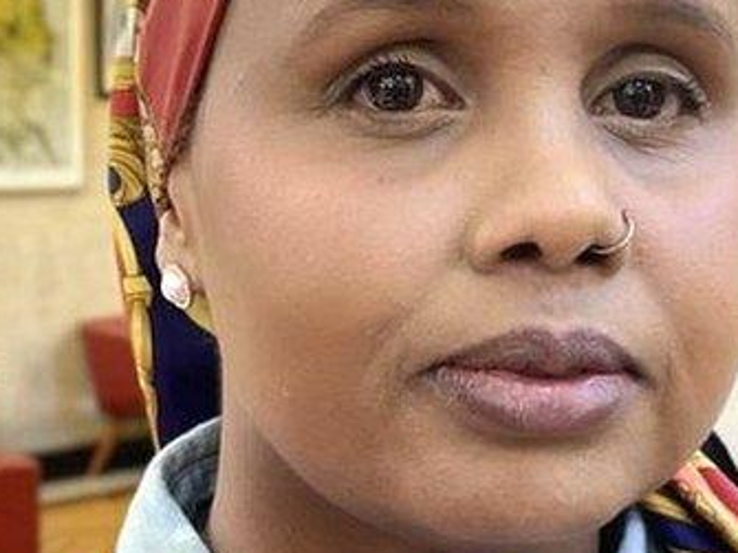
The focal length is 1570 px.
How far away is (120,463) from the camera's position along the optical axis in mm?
8324

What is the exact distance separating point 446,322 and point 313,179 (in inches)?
3.4

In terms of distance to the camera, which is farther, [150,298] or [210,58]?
[150,298]

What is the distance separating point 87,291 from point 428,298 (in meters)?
7.73

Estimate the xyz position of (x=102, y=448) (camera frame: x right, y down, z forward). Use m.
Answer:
(-1.35, 0.87, 7.96)

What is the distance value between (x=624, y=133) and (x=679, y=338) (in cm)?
10

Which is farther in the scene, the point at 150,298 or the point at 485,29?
the point at 150,298

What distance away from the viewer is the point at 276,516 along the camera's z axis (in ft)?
2.59

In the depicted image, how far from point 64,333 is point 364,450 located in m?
7.63

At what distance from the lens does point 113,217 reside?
938 millimetres

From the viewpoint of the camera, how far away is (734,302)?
72 centimetres

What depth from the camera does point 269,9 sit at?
0.70 m

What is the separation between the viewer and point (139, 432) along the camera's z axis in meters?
8.30

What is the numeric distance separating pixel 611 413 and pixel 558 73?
147mm

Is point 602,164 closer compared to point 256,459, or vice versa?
point 602,164

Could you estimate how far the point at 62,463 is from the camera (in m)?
8.08

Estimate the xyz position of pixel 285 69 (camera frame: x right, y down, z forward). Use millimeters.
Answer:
(-37, -92, 690)

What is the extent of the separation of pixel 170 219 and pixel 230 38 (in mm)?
120

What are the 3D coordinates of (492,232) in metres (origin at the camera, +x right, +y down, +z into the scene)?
(0.05, -0.02, 0.64)

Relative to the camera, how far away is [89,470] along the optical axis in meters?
8.16

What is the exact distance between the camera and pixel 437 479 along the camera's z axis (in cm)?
66
